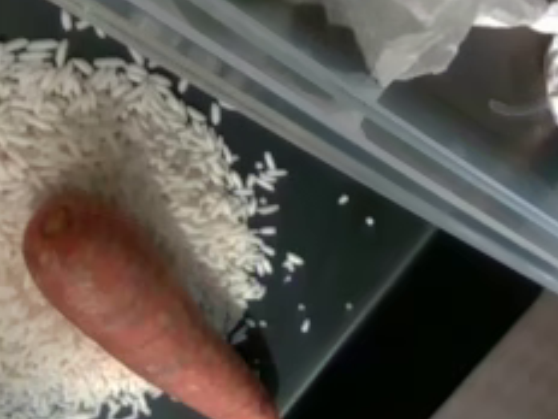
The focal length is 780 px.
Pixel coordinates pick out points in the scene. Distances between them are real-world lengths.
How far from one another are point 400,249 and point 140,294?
102 millimetres

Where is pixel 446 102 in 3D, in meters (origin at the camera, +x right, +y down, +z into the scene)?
(0.050, -0.032, 0.231)

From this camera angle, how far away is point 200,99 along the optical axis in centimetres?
20.2

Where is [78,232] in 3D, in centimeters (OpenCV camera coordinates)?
(-4.6, 0.5, 18.1)

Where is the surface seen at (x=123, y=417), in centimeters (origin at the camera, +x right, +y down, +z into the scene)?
(-5.0, 6.7, 25.8)

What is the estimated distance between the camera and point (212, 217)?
0.22 meters

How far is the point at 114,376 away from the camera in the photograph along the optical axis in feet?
0.80

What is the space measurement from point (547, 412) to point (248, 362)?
0.17 meters

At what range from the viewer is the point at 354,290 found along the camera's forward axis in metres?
0.26

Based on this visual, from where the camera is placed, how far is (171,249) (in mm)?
223

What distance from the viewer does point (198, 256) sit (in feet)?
0.75

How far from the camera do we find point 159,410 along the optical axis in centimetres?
26.2

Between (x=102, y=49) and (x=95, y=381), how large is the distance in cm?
10.8

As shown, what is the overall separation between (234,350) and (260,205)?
0.188 ft

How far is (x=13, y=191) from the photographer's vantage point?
194mm

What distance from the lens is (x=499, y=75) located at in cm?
23.2
